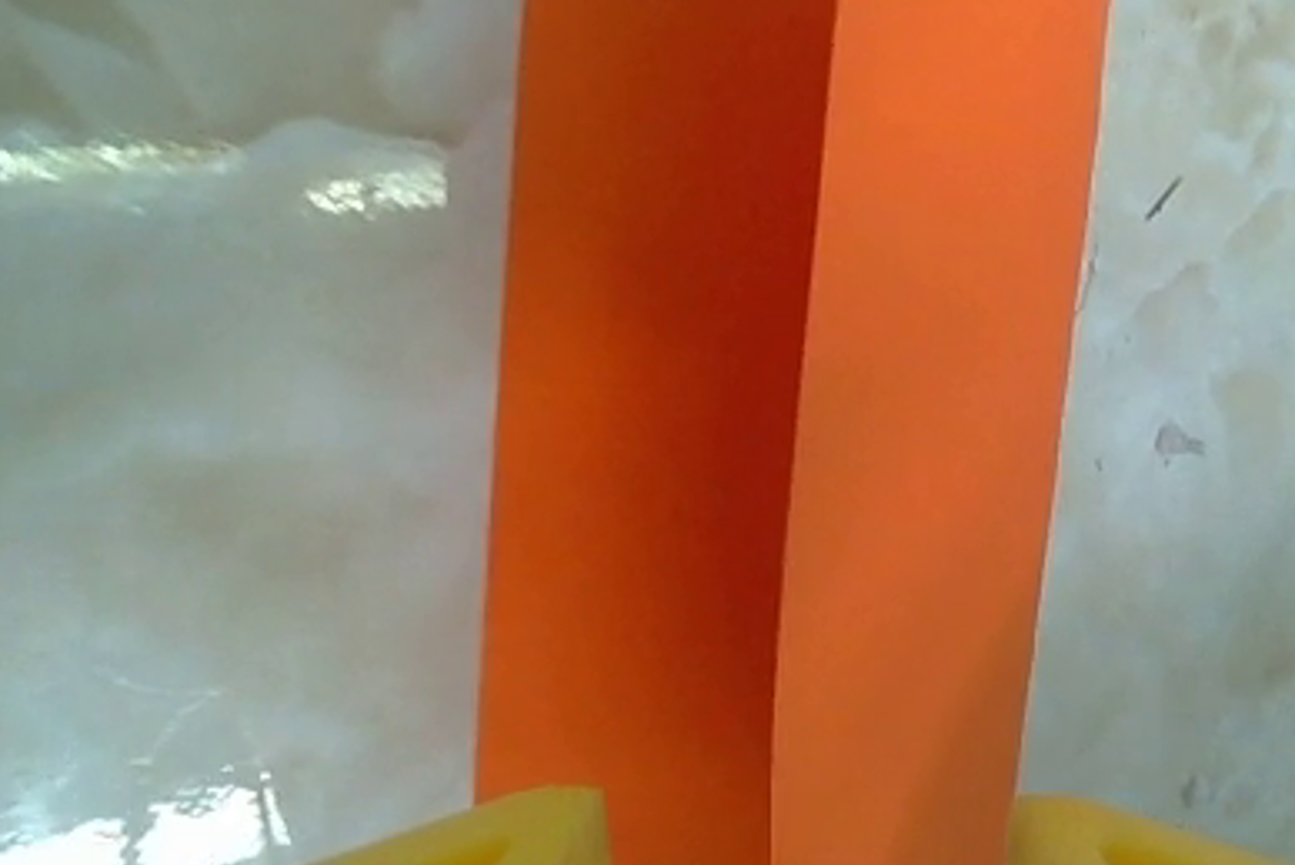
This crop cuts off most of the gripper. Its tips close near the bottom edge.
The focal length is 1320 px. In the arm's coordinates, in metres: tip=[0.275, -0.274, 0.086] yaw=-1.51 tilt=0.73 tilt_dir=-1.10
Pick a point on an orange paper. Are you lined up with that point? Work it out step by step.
Orange paper: pixel (796, 105)
Going straight down, the gripper lands at: (413, 585)
Offset right in the image: about 0.052 m
Offset up in the image: about 0.054 m
Image right, in the arm's axes = (cos(yaw), sin(yaw)) = (cos(-1.51), sin(-1.51)) = (0.061, -0.998)
Image up, in the arm's axes = (-sin(yaw), cos(yaw)) = (0.998, 0.061)
Move = offset right * image right + offset up * image up = 0.052 * (0.061, -0.998) + 0.054 * (0.998, 0.061) = (0.057, -0.049) m
New position = tip + move = (0.275, -0.274) + (0.057, -0.049) = (0.332, -0.323) m
Distance to move = sqrt(0.057^2 + (-0.049)^2) = 0.075 m
Lined up (within 0.02 m)? 0.075 >= 0.02, so no
